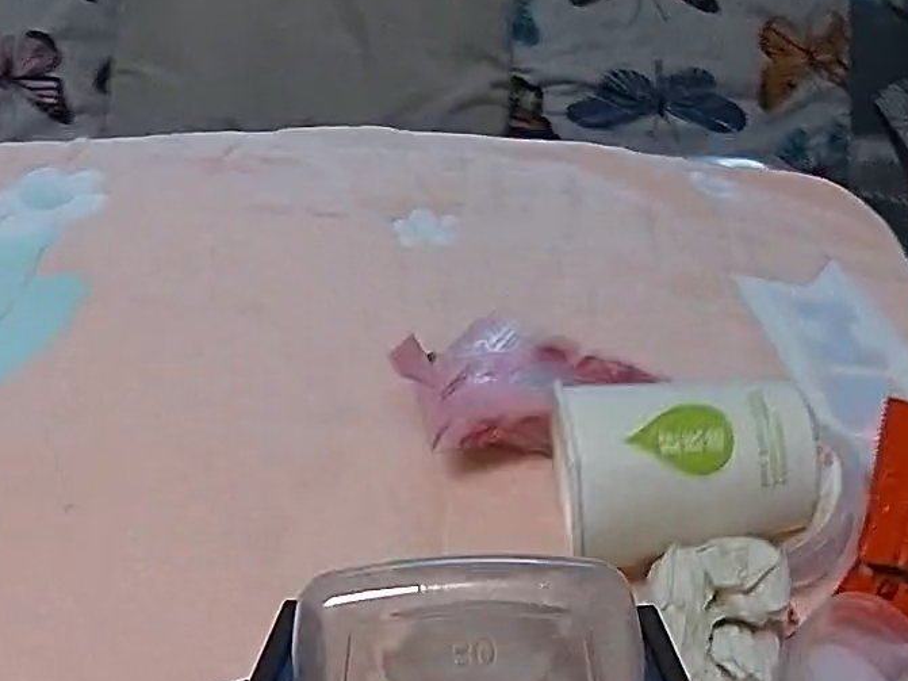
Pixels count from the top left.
Q1. Panning which way, right or left, would carry the paper cup out of view before it ever reaches the centre?
A1. left

Q2. A crop window starts centred on the image; to move it farther from the paper cup, should it slide right or left?
A2. left

